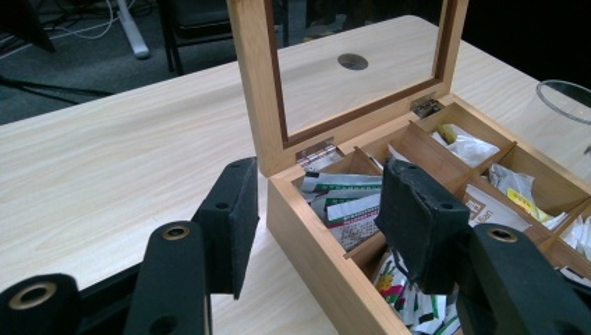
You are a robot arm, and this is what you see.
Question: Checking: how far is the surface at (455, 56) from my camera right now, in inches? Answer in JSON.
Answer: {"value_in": 11.8}

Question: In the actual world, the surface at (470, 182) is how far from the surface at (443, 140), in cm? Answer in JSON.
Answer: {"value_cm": 8.0}

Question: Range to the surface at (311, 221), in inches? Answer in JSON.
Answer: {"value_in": 8.1}

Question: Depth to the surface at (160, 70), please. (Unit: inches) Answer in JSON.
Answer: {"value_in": 56.8}

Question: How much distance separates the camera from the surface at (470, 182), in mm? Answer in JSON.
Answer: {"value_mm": 246}

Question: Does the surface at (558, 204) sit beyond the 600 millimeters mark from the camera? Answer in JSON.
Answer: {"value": false}

